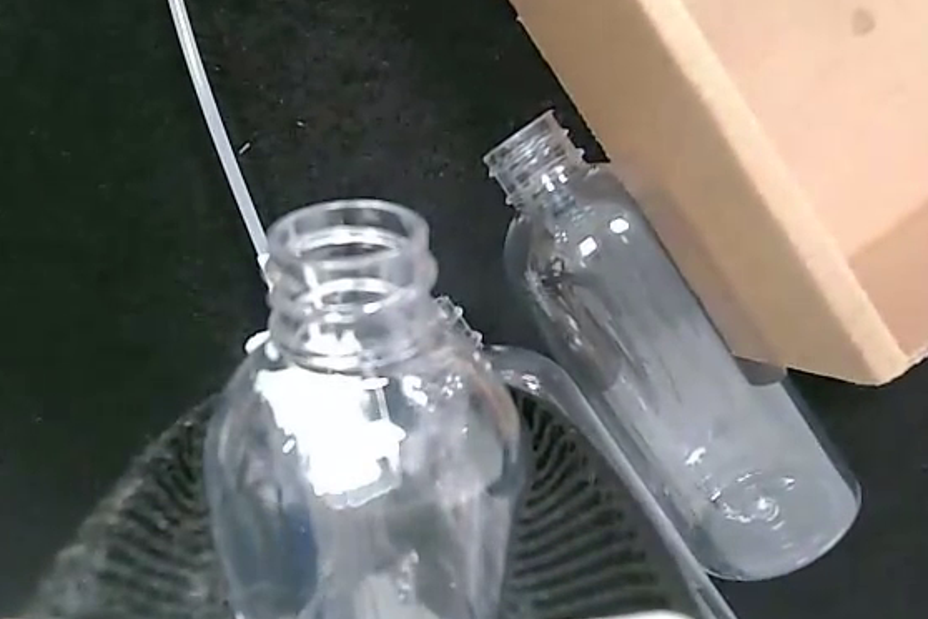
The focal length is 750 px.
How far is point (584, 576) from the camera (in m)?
0.090
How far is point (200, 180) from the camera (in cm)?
18.1
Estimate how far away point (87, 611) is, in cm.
8.3
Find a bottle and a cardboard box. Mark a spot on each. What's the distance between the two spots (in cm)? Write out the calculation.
Bottle: at (739, 470), depth ≈ 16.6 cm
Cardboard box: at (750, 59), depth ≈ 19.3 cm
Difference across the image ≈ 10.0 cm
Depth difference = 19.3 - 16.6 = 2.7 cm
Total distance = sqrt(difference across the image^2 + depth difference^2) = sqrt(10.0^2 + 2.7^2) = 10.4 cm
